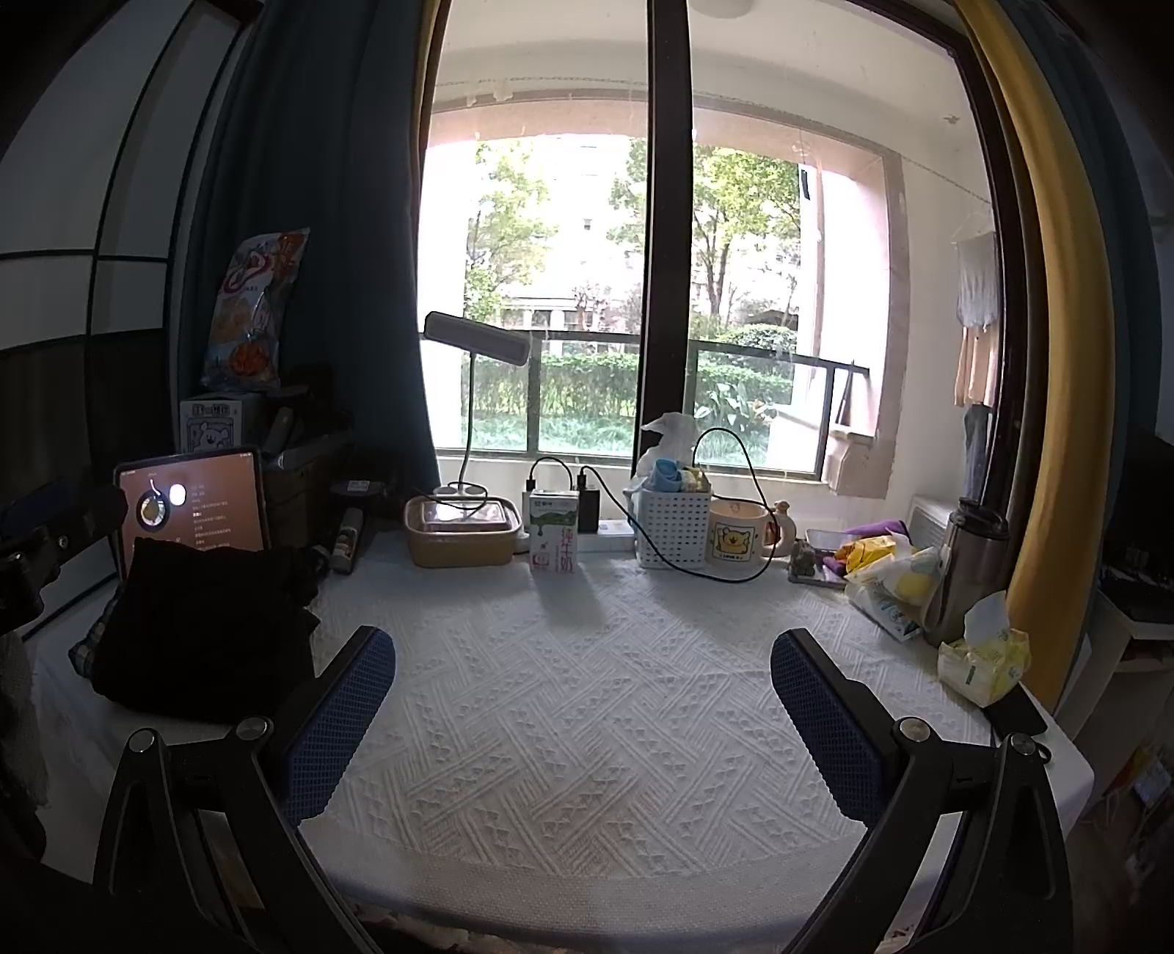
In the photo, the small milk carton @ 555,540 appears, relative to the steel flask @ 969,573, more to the left.
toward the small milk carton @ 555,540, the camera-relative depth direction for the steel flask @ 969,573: farther
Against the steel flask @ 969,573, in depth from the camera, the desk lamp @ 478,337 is farther.
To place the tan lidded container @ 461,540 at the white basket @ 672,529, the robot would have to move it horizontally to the right in the image.
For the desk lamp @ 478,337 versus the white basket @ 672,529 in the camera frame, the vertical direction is up.
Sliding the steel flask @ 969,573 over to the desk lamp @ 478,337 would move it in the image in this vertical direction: up.
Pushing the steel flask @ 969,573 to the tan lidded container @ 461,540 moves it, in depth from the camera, farther
